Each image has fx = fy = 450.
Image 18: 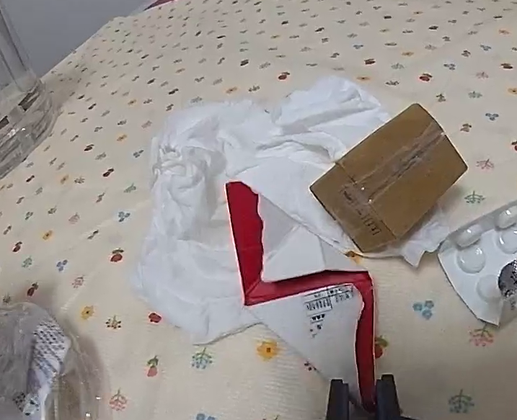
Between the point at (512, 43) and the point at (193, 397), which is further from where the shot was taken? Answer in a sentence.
Checking the point at (193, 397) against the point at (512, 43), the farther from the camera turns out to be the point at (512, 43).
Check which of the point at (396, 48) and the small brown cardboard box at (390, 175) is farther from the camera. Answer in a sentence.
Between the small brown cardboard box at (390, 175) and the point at (396, 48), the one that lies farther from the camera is the point at (396, 48).
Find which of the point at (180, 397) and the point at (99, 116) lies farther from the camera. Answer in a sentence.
Between the point at (99, 116) and the point at (180, 397), the one that lies farther from the camera is the point at (99, 116).
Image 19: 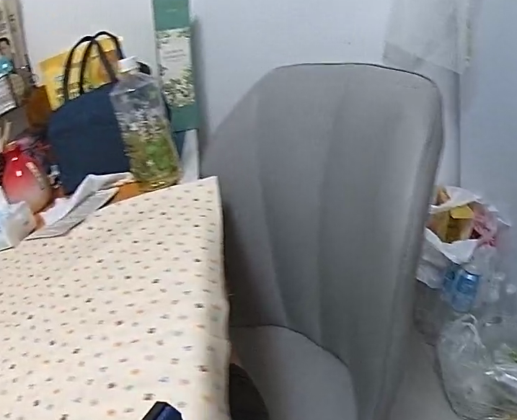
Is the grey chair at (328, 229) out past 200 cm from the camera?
no
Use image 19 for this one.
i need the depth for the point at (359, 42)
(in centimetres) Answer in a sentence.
The camera sees the point at (359, 42) at a depth of 111.4 cm.
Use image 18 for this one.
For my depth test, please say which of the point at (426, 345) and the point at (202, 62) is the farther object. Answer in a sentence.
When the point at (426, 345) and the point at (202, 62) are compared by camera distance, the farther is the point at (202, 62).
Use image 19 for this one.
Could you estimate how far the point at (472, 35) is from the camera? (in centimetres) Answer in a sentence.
The distance between the lens and the point at (472, 35) is 95.3 cm.
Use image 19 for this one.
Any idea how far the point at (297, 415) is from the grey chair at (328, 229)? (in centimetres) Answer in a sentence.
The point at (297, 415) and the grey chair at (328, 229) are 29.0 cm apart.
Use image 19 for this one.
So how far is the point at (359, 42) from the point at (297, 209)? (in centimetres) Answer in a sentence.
Between the point at (359, 42) and the point at (297, 209), the distance is 63.5 cm.
